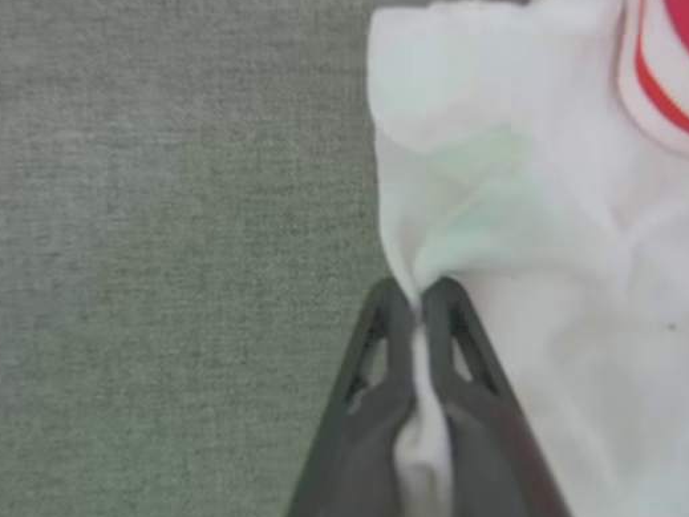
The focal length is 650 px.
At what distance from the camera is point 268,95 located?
0.415 feet

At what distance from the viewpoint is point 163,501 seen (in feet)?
0.456

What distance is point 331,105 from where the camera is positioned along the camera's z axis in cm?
12.5

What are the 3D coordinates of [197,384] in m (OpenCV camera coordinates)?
(-0.028, 0.024, 0.135)

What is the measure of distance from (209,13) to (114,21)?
1.9cm

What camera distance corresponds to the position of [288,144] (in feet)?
0.415

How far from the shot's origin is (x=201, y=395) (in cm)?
13.5

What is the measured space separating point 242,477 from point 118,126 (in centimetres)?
7.3

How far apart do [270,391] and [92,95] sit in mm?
67

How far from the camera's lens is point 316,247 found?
0.421 ft

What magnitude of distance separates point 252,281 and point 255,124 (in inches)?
1.20

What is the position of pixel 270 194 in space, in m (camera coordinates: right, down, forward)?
(-0.014, -0.012, 0.128)

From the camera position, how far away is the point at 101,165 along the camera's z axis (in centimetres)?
13.1

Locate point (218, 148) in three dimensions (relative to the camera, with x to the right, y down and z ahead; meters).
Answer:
(-0.024, -0.022, 0.128)

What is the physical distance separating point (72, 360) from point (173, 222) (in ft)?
0.112

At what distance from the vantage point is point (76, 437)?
13.9 cm

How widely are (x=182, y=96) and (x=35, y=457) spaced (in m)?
0.078

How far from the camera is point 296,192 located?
0.127 metres
